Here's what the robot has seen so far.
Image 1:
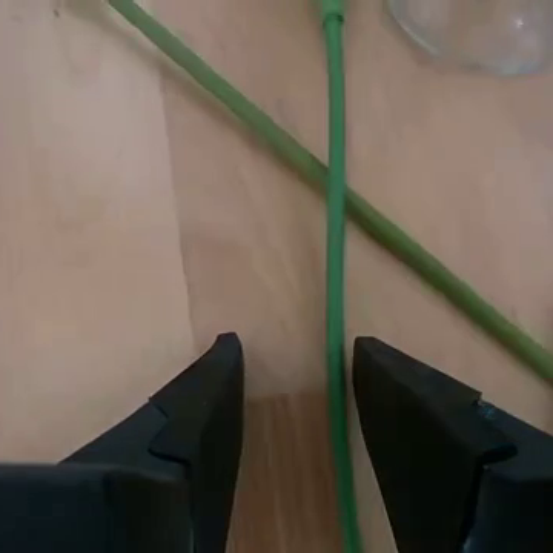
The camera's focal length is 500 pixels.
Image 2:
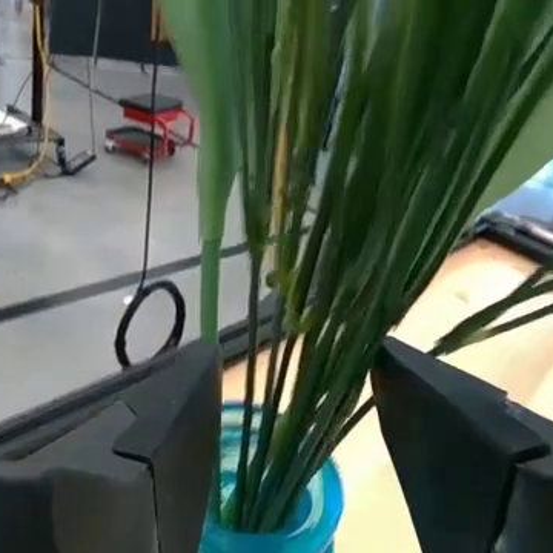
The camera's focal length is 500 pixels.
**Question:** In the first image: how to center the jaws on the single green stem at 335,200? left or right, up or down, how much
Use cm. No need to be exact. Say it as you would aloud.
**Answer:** One centimetre to the right and three centimetres up

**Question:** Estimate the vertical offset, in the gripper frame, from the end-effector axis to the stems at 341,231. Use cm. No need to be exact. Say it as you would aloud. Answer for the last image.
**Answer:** Three centimetres up

